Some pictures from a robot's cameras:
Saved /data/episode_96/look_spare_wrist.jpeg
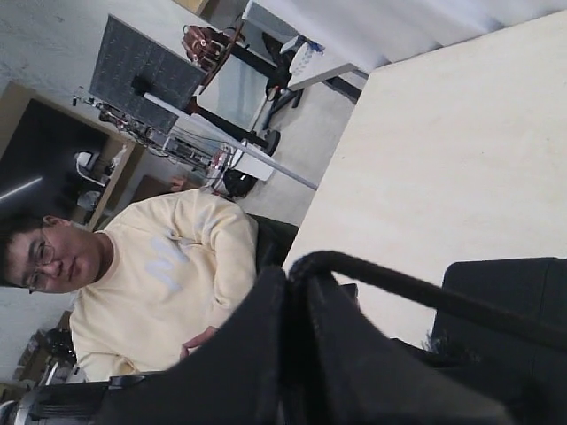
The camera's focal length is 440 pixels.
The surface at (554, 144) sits 0.392 m from the camera.
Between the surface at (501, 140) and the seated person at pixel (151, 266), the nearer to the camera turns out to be the surface at (501, 140).
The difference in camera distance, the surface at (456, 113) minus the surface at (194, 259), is -0.693 m.
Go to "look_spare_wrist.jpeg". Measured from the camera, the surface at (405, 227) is 0.520 m away.
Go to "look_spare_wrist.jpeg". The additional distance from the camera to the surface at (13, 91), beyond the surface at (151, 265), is 2.334 m.
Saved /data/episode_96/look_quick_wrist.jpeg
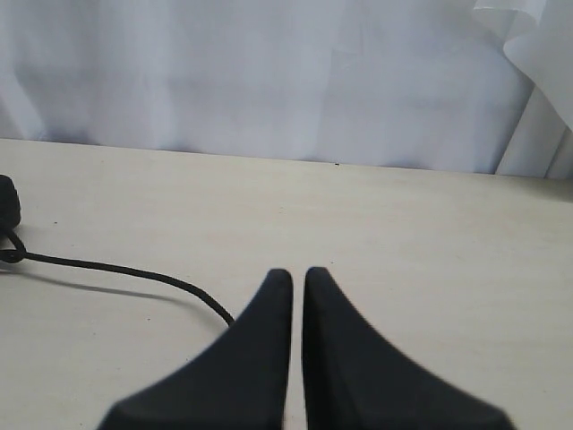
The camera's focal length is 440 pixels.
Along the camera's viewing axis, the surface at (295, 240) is 0.525 m out.
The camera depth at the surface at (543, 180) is 0.769 m.
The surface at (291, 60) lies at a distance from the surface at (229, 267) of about 0.335 m.
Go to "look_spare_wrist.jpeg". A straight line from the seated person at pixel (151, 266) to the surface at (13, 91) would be 3.123 m long.
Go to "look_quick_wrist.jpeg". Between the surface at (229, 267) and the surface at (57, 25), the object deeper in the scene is the surface at (57, 25).
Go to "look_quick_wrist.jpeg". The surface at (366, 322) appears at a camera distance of 0.088 m.
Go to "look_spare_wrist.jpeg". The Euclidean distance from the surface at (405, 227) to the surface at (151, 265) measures 0.874 m.
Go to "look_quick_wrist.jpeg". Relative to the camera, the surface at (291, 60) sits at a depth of 0.647 m.
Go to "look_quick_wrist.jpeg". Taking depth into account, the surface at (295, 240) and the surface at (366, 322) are 0.438 m apart.
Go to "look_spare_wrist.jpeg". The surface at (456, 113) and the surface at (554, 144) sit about 0.150 m from each other.
